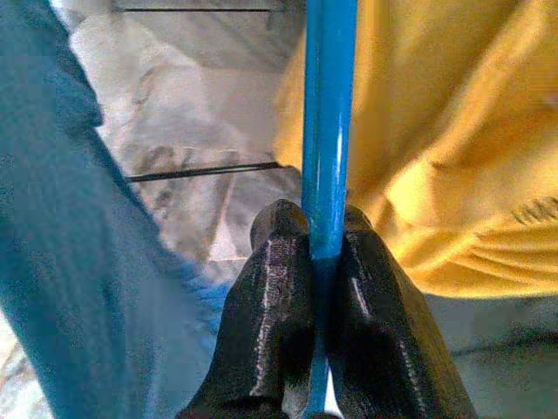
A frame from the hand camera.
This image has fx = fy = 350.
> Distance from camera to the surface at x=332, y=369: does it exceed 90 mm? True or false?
False
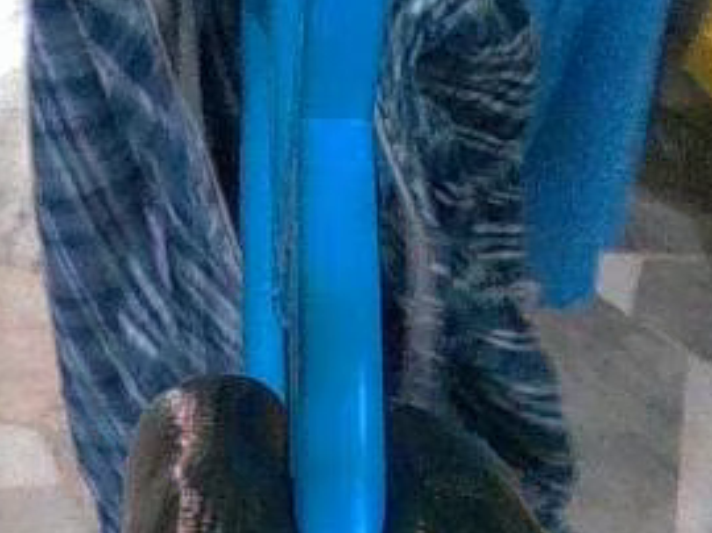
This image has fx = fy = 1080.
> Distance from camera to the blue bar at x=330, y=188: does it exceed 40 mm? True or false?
True
